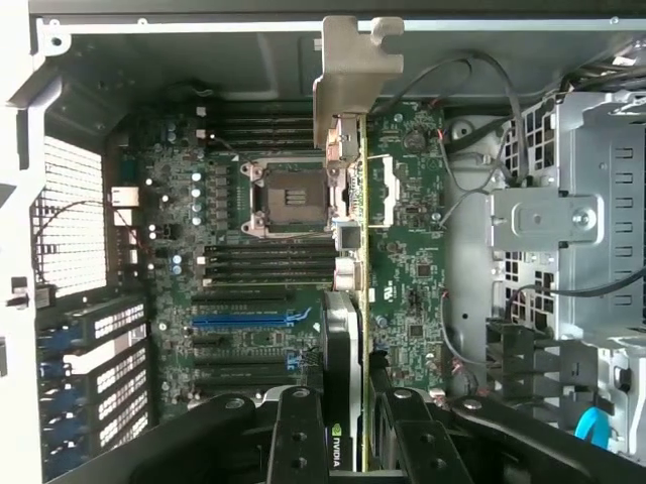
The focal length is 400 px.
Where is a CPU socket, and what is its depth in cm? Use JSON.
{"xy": [297, 196], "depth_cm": 37.9}
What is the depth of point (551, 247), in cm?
30.6
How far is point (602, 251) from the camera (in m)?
0.31
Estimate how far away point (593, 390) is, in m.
0.31
